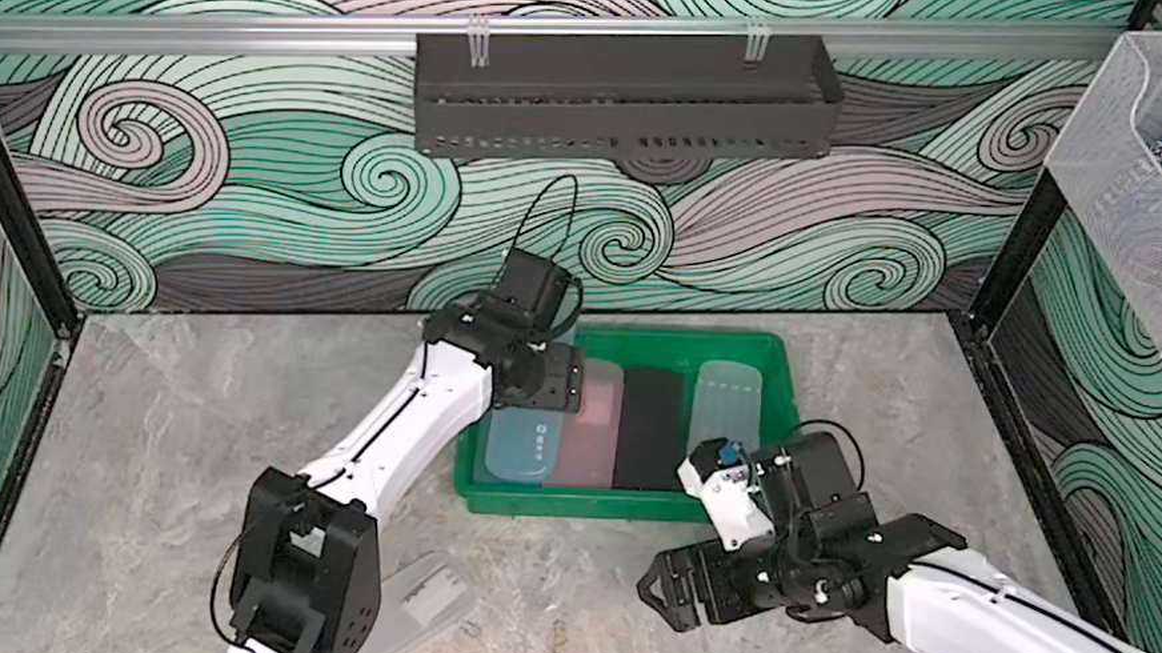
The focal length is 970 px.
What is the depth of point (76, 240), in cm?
119.5
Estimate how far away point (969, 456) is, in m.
1.097
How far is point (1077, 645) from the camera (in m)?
0.516
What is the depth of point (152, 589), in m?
0.988
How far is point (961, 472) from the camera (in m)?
1.094
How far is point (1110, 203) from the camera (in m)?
0.909
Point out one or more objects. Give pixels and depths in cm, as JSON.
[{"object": "black pencil case", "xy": [649, 427], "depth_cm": 110.6}]
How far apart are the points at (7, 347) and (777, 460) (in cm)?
90.7
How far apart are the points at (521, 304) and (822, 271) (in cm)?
56.8
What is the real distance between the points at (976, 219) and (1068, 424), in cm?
26.5
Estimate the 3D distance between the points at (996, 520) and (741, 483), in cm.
42.3
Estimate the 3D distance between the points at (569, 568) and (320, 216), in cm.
51.7
